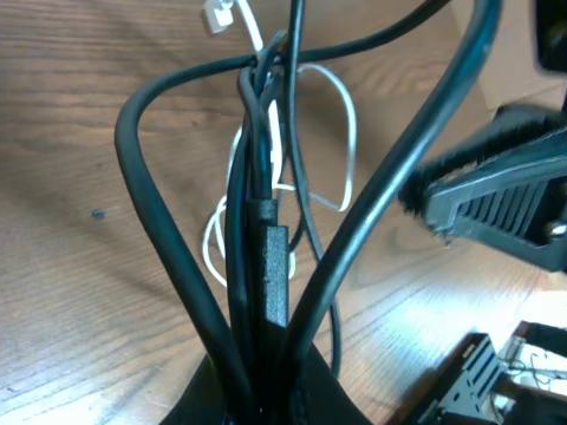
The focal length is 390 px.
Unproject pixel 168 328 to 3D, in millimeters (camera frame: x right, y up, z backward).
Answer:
(-93, -94, -303)

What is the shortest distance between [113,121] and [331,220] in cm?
25.6

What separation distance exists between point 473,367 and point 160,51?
0.544 meters

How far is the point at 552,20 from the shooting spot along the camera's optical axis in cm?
17.7

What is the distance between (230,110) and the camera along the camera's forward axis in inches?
15.34

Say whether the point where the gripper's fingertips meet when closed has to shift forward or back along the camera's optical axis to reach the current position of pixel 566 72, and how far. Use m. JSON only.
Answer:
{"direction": "forward", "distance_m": 0.088}

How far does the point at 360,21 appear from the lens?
58.9cm

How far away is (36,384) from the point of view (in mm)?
239

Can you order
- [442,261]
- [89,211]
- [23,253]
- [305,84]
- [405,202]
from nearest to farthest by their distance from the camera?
[405,202] < [23,253] < [89,211] < [305,84] < [442,261]

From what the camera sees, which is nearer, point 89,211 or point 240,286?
point 240,286

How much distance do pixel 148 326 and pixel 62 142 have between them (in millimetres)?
156

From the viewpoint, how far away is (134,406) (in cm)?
27.5

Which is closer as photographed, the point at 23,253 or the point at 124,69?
the point at 23,253

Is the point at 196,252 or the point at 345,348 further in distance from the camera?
the point at 345,348

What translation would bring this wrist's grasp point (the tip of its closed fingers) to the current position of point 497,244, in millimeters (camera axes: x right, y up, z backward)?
(106, 19, -88)

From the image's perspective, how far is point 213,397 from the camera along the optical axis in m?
0.061

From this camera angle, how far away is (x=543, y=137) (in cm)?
17.5

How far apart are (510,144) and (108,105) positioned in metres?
0.287

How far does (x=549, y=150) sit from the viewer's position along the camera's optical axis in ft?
0.542

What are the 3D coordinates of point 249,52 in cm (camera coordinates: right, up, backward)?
(-3.8, 17.8, -42.4)

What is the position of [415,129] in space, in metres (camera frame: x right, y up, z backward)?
(0.027, 0.017, -0.080)

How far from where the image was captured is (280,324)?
8.3cm

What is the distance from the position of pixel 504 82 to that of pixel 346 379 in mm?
698

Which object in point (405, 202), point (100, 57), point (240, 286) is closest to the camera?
point (240, 286)

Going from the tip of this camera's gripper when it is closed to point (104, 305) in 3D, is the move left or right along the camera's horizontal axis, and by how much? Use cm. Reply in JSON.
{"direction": "left", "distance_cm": 12.7}

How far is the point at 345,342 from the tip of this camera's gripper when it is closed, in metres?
0.354

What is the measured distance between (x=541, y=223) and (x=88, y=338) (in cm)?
28.3
